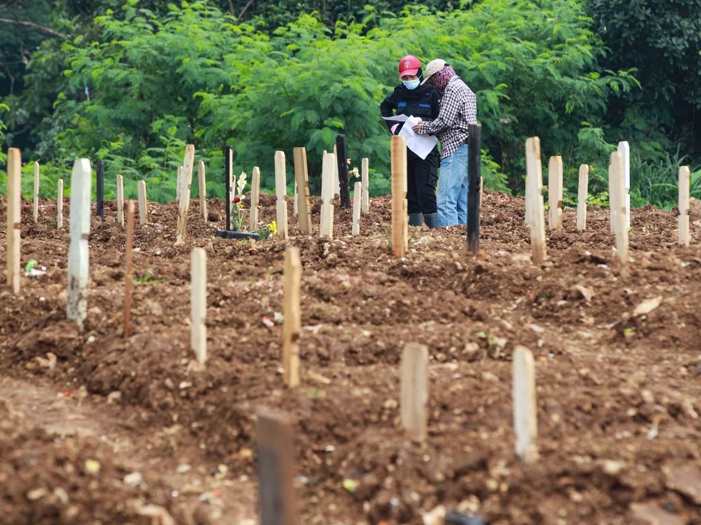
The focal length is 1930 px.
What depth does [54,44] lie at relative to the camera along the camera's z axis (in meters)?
39.1

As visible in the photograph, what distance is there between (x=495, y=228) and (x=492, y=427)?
1052 centimetres

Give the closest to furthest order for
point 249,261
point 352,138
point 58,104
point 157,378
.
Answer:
point 157,378 → point 249,261 → point 352,138 → point 58,104

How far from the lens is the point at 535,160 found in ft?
38.1

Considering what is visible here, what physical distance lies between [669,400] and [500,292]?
3766 mm

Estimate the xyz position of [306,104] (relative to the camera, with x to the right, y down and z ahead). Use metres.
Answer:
(-0.56, -2.01, 24.41)

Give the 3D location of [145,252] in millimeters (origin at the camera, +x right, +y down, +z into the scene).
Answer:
(-1618, -80, 15241)

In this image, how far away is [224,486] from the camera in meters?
7.15

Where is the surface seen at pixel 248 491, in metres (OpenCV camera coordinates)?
(-0.37, 0.84, 7.07)

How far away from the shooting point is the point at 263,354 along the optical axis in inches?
353

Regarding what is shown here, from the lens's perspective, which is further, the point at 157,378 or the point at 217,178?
the point at 217,178

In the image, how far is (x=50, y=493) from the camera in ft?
19.8

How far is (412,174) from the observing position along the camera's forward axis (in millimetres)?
16857

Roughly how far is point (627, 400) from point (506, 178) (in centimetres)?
2046

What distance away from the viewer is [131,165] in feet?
94.8

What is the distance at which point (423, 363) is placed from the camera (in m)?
6.57

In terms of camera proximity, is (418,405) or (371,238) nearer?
(418,405)

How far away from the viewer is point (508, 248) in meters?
13.9

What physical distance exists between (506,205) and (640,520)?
50.7 feet

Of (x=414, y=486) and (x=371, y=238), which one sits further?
(x=371, y=238)

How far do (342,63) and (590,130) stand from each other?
494 centimetres

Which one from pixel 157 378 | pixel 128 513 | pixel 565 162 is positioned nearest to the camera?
pixel 128 513

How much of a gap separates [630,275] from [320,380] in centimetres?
366
